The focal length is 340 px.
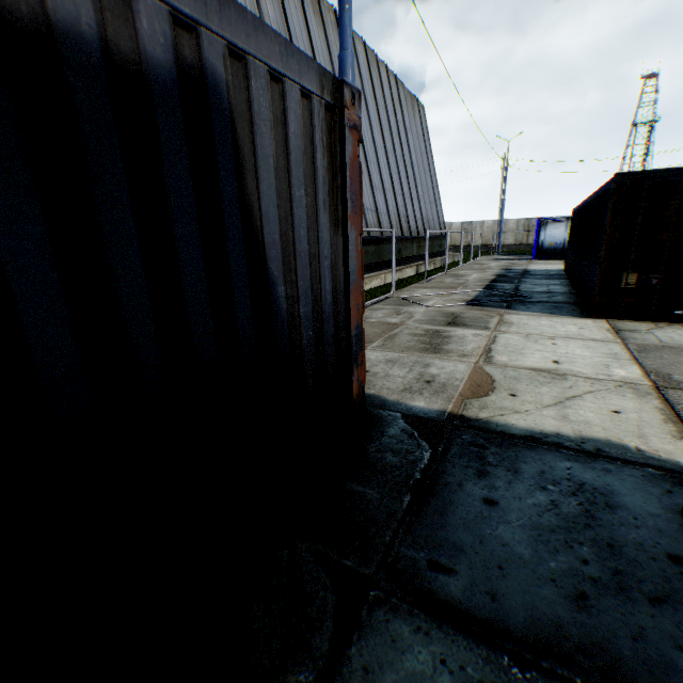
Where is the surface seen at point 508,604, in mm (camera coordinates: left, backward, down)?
(-892, -1824, 1405)

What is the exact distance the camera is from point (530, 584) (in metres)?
1.93

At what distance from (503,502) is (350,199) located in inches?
102

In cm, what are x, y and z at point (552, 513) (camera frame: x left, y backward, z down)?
(-148, -240, 121)

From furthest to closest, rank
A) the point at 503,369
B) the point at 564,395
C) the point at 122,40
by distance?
the point at 503,369 > the point at 564,395 > the point at 122,40

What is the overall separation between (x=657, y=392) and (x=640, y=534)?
9.07ft

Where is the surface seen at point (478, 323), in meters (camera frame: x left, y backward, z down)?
(-3.07, -7.65, -0.39)

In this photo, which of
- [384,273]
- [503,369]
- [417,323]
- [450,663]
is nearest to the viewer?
[450,663]

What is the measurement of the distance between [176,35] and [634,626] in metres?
3.47

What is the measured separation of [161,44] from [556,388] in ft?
16.0

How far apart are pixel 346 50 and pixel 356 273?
5.52 metres

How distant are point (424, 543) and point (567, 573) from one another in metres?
0.81

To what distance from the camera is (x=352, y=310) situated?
295 centimetres

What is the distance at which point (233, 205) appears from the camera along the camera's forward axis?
1771 mm

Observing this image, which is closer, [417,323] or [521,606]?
[521,606]

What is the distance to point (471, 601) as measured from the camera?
1.85 meters

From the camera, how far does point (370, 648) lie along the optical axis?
1.65m

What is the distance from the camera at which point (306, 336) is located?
8.15ft

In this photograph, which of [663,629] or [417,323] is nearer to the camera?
[663,629]

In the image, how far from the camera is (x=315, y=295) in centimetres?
256

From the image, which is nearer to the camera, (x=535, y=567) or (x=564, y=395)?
(x=535, y=567)

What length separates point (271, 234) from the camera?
2045mm

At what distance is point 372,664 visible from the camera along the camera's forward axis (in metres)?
1.59
